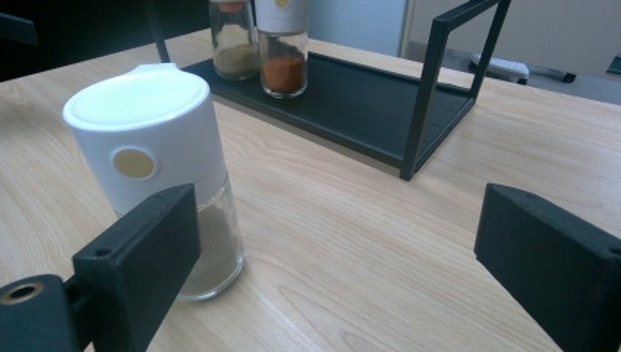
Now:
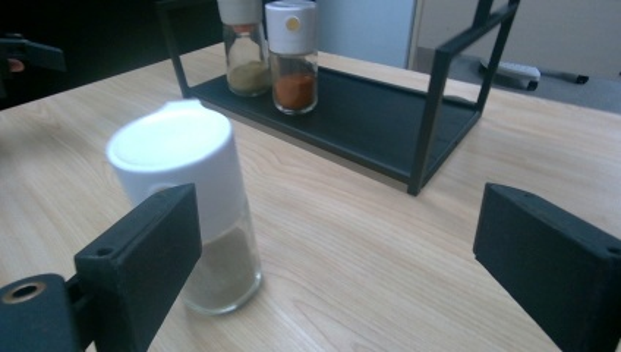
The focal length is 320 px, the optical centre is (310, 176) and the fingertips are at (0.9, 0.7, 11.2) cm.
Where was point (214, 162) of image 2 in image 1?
[188, 121]
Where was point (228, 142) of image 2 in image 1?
[204, 102]
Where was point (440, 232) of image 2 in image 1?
[434, 217]
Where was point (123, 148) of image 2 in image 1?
[83, 108]
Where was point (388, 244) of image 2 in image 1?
[380, 229]
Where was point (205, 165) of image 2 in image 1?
[177, 124]
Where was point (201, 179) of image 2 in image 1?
[172, 142]
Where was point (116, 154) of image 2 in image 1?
[74, 114]
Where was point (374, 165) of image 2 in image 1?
[366, 149]
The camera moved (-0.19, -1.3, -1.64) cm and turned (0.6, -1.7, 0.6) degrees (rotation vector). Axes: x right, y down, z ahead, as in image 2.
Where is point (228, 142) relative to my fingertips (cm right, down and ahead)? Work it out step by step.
In image 1: (204, 102)
Lens distortion: small
Corrected for the turn = (204, 102) rotated by (-0.6, 1.7, -0.6) degrees = (214, 107)
Shift in y = 107 − 142 = -35 px
Pixels from centre = 107 − 176 = -69 px
Depth = (focal length × move down − pixels from centre × move ahead) / shift = (320 × (-1.3) − (-69) × (-1.64)) / (-35) = (-416 − 113.16) / (-35) = -529.16 / (-35) = 15.1 cm
Right of the camera = (x − centre x) × depth / focal length = (228 − 310) × 15.1 / 320 = -3.9 cm
Down from the camera = (y − centre y) × depth / focal length = (142 − 176) × 15.1 / 320 = -1.6 cm
Offset = (right, down, depth) − fingertips = (-3.9, -1.6, 15.1) − (0.9, 0.7, 11.2) = (-4.8, -2.3, 3.9) cm
Between the fingers? no
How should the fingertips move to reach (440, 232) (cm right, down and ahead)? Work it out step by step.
In image 1: (434, 217)
Lens distortion: small
Corrected for the turn = (434, 217) rotated by (-0.6, 1.7, -0.6) degrees = (446, 220)
Shift in y = 220 − 232 = -12 px
Pixels from centre = 220 − 176 = 44 px
Depth = (focal length × move down − pixels from centre × move ahead) / shift = (320 × (-1.3) − 44 × (-1.64)) / (-12) = (-416 − (-72.16)) / (-12) = -343.84 / (-12) = 28.7 cm
Right of the camera = (x − centre x) × depth / focal length = (440 − 310) × 28.7 / 320 = 11.7 cm
Down from the camera = (y − centre y) × depth / focal length = (232 − 176) × 28.7 / 320 = 5.0 cm
Offset = (right, down, depth) − fingertips = (11.7, 5.0, 28.7) − (0.9, 0.7, 11.2) = (10.8, 4.3, 17.5) cm
Between the fingers? no
